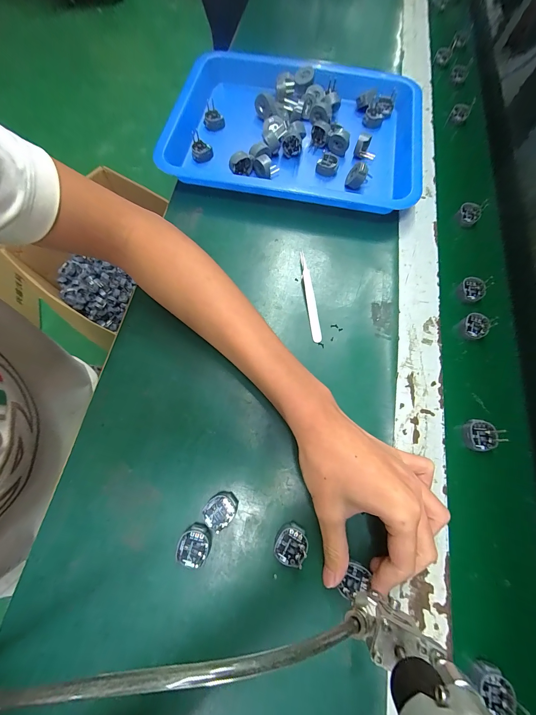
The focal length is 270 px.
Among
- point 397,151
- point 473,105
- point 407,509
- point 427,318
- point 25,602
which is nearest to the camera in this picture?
point 407,509

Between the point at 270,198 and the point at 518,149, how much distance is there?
1002 millimetres

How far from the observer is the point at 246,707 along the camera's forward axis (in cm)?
19.7

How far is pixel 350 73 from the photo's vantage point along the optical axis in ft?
1.344

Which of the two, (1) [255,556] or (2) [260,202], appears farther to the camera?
(2) [260,202]

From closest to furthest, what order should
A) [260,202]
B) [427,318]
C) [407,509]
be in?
[407,509], [427,318], [260,202]

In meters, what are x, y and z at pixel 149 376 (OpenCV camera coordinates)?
(-0.119, 0.019, 0.275)

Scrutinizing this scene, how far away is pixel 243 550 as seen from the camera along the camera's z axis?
22.7cm

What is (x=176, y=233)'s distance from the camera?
0.267 metres

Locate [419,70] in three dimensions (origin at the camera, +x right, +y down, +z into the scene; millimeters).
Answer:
(300, -569, 540)

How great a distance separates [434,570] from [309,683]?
0.417 feet

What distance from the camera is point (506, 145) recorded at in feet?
2.729

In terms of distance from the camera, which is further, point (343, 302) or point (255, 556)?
point (343, 302)

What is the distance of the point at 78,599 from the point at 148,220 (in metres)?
0.324

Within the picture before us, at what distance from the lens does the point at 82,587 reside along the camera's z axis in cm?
21.6

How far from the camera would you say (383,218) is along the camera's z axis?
1.145 ft

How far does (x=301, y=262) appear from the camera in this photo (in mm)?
324

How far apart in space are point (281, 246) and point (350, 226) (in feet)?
0.316

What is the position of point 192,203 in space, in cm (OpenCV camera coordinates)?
(-9.9, -20.1, 35.5)

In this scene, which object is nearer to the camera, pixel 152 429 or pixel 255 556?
pixel 255 556

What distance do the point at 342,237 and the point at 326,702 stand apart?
425 mm

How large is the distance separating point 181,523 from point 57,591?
0.341 feet

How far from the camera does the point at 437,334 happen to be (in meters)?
0.296
